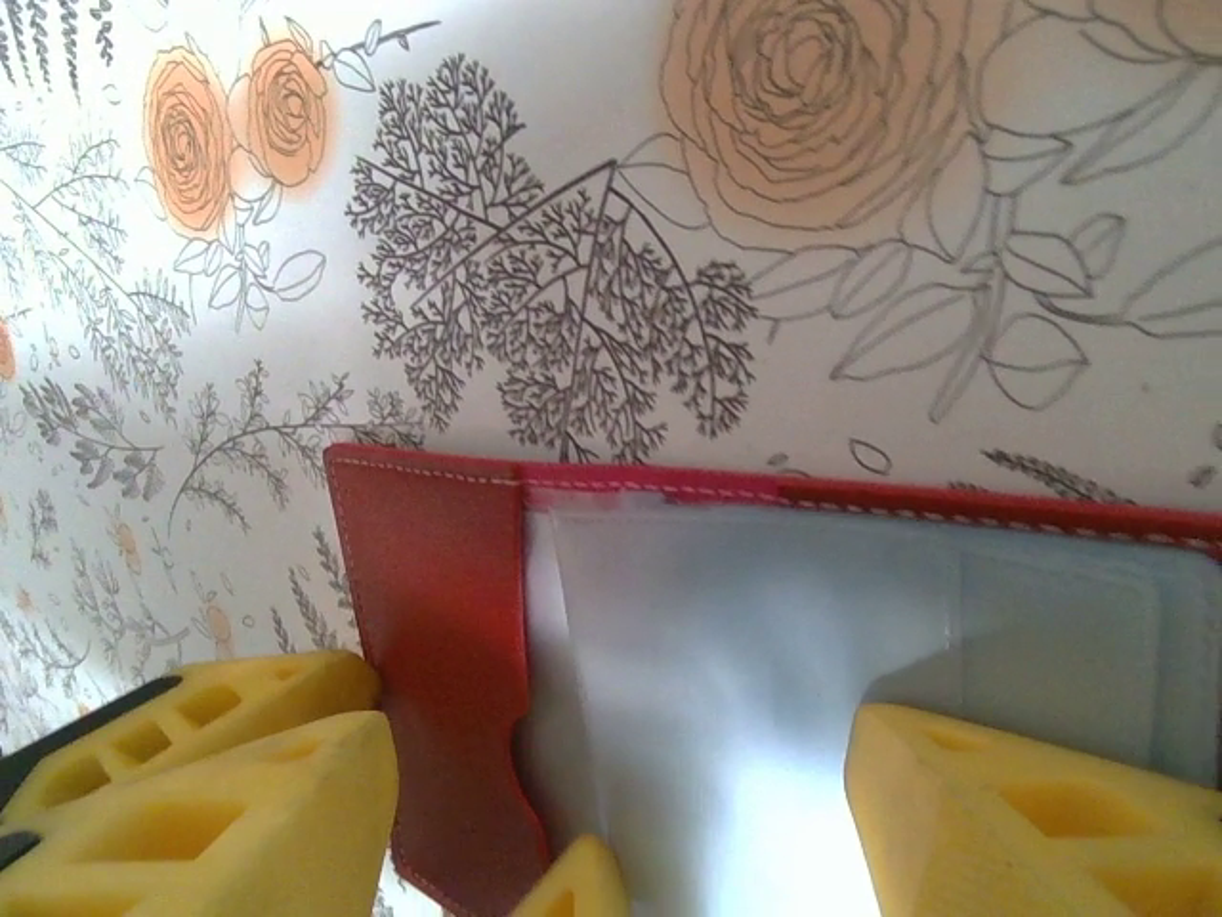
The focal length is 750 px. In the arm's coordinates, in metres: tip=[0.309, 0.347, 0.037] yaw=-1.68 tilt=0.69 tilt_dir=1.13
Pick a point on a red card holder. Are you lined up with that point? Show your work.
Red card holder: pixel (430, 524)
Where the gripper would land, going straight down: (704, 679)
Gap right in the picture ≈ -0.057 m
Gap up in the picture ≈ 0.014 m
Picture right, in the arm's axes = (cos(yaw), sin(yaw)) = (cos(-1.68), sin(-1.68)) = (-0.109, -0.994)
Picture up, in the arm's axes = (-sin(yaw), cos(yaw)) = (0.994, -0.109)
Move = gap right × picture right + gap up × picture up = -0.057 × (-0.109, -0.994) + 0.014 × (0.994, -0.109) = (0.020, 0.055) m
Goal = tip + move = (0.309, 0.347) + (0.020, 0.055) = (0.329, 0.402) m
Distance to move = √(0.020² + 0.055²) = 0.059 m
Lined up (within 0.02 m)? 0.059 ≥ 0.02, so no
